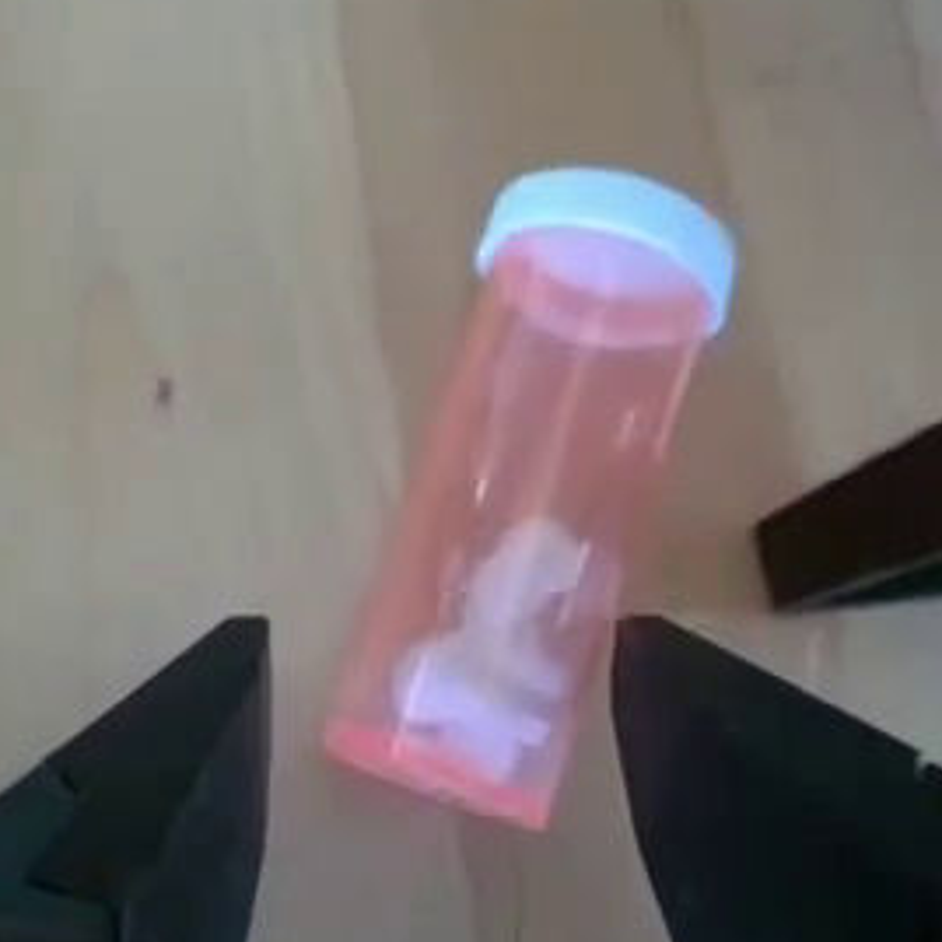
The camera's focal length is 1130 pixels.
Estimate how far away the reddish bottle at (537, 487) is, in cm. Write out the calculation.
Actual span ≈ 2.4 cm
Edges: (425, 447), (643, 525)
Span in pixels = sqrt((643 - 425)^2 + (525 - 447)^2) = 232 px
Depth = focal length * actual span / span in pixels = 1130 * 2.4 / 232 = 11.7 cm
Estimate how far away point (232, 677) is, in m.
0.092
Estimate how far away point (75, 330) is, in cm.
12.0
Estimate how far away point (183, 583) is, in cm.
11.1
